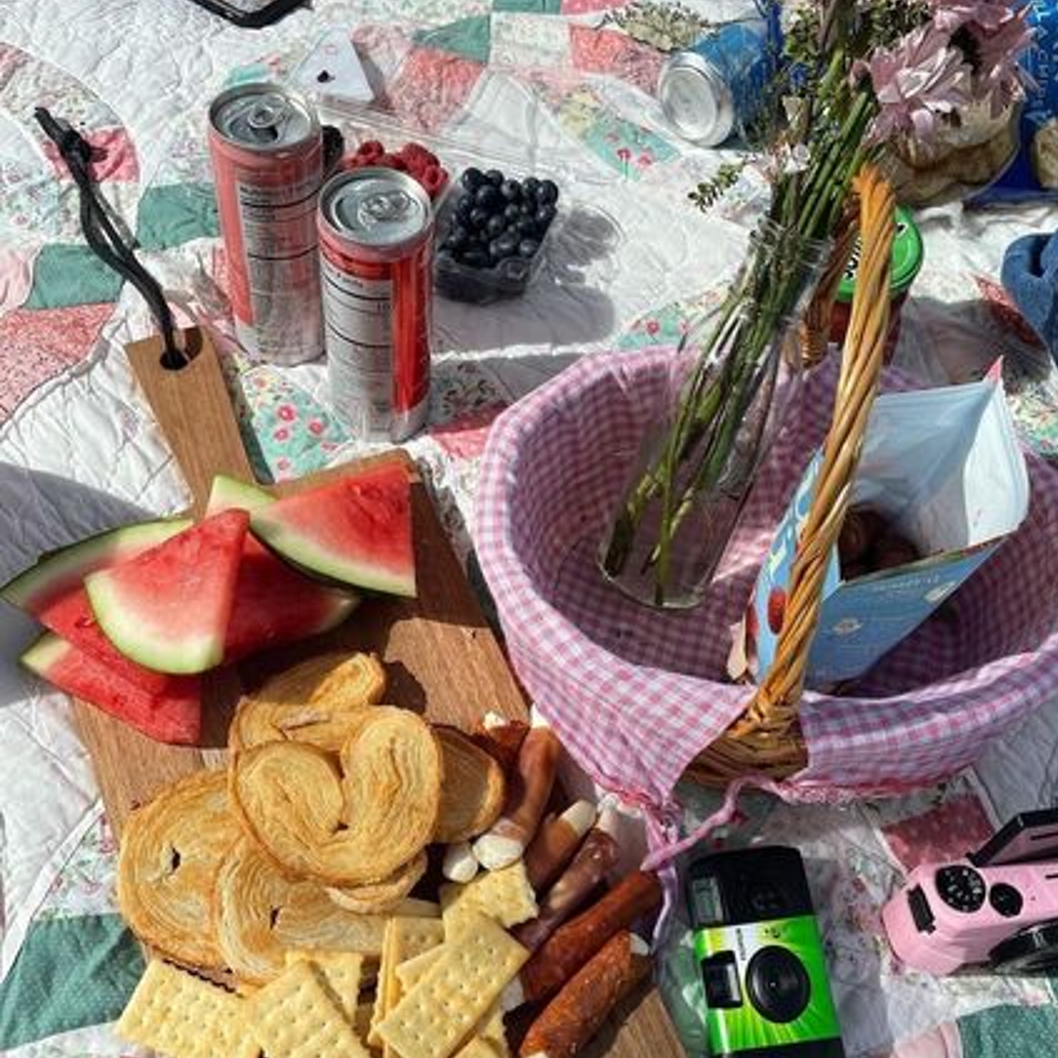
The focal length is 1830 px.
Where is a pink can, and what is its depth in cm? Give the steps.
Location: (271, 216)
Opposite edges: (258, 83), (283, 363)
Size in pixels = √((283 − 258)² + (363 − 83)²) = 281 px
True size ≈ 13.3 cm
Depth = focal length × true size / size in pixels = 1830 × 13.3 / 281 = 86.6 cm
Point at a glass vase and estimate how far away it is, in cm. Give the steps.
Location: (714, 428)
Opposite edges: (639, 599), (799, 238)
Size in pixels = √((799 − 639)² + (599 − 238)²) = 395 px
True size ≈ 17.2 cm
Depth = focal length × true size / size in pixels = 1830 × 17.2 / 395 = 79.7 cm
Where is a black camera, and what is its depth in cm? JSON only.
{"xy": [766, 986], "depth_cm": 77.5}
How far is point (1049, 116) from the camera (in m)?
1.073
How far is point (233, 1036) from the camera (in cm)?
74.8
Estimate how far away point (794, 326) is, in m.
0.761
